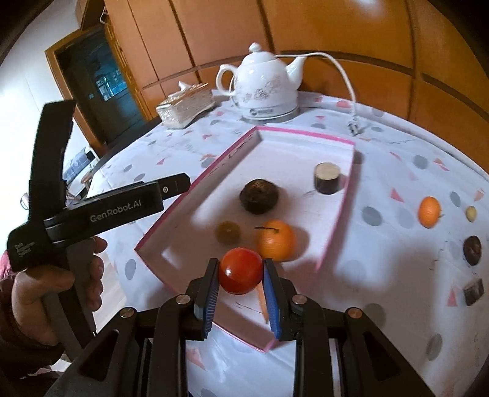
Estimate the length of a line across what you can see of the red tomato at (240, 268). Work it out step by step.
Real span ≈ 3.0 cm
Endpoints: (240, 247), (240, 294)
Apparent span = 294 - 247 = 47 px
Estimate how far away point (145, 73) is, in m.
0.81
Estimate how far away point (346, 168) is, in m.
0.24
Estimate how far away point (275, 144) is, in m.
0.32
